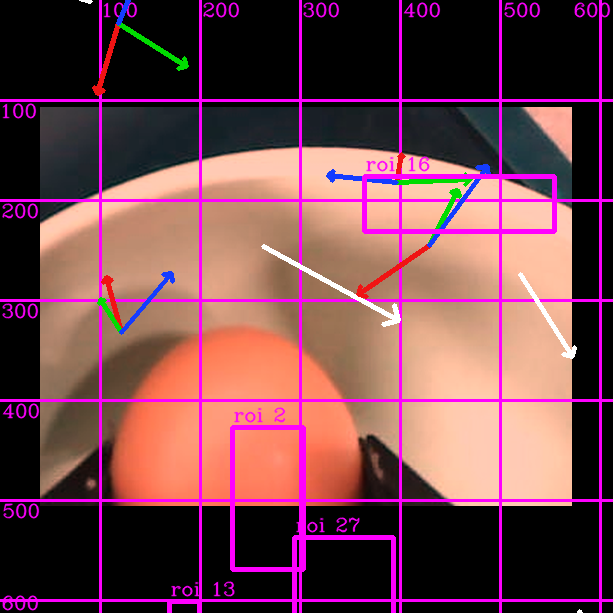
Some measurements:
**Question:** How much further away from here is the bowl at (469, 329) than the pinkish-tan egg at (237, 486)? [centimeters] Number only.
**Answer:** 3.0

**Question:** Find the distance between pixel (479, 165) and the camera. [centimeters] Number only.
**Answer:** 14.5

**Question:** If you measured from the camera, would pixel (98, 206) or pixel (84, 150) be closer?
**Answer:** pixel (98, 206)

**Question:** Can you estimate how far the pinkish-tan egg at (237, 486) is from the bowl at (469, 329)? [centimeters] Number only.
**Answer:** 5.2

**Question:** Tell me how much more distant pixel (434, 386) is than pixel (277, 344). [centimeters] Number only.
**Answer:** 2.7

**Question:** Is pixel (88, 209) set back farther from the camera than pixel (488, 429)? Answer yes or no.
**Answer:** No.

